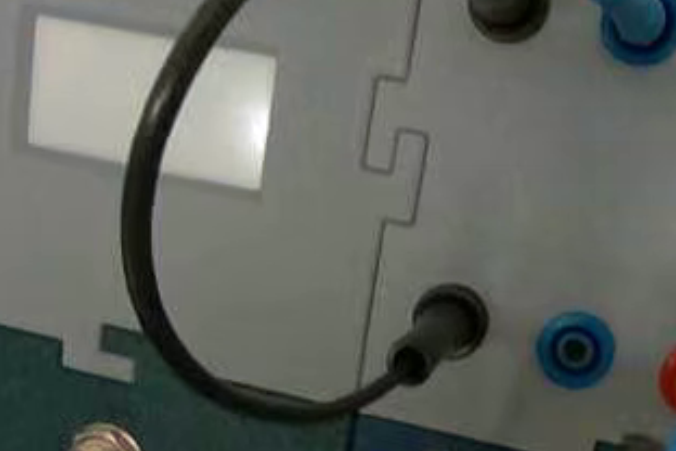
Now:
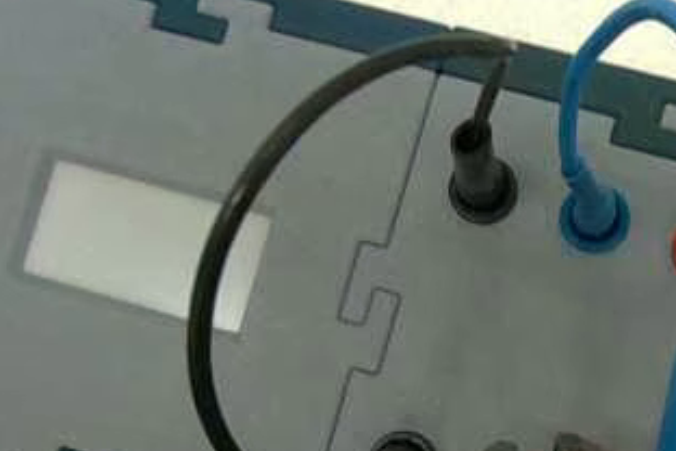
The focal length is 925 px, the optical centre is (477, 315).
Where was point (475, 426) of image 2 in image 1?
[525, 274]
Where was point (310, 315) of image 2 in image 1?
[333, 166]
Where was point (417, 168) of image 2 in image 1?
out of view
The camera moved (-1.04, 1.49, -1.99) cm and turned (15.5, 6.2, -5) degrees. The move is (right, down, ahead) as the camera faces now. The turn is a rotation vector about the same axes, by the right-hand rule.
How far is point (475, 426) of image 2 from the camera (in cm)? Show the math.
Same point in image 1: (525, 274)
Lens distortion: small
With the camera's turn undone = (525, 274) rotated by (-15.5, -6.2, 5) degrees = (417, 528)
Shift in y = 528 - 426 = 102 px
Pixels from centre = 528 - 315 = 213 px
Depth = (focal length * move down - pixels from centre * move ahead) / shift = (925 * 1.49 - 213 * (-1.99)) / 102 = (1378.25 - (-423.87)) / 102 = 1802.12 / 102 = 17.7 cm
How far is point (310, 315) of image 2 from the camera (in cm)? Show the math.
Same point in image 1: (333, 166)
Lens distortion: small
With the camera's turn undone = (333, 166) rotated by (-15.5, -6.2, 5) degrees = (232, 401)
Shift in y = 401 - 315 = 86 px
Pixels from centre = 401 - 315 = 86 px
Depth = (focal length * move down - pixels from centre * move ahead) / shift = (925 * 1.49 - 86 * (-1.99)) / 86 = (1378.25 - (-171.14)) / 86 = 1549.39 / 86 = 18.0 cm
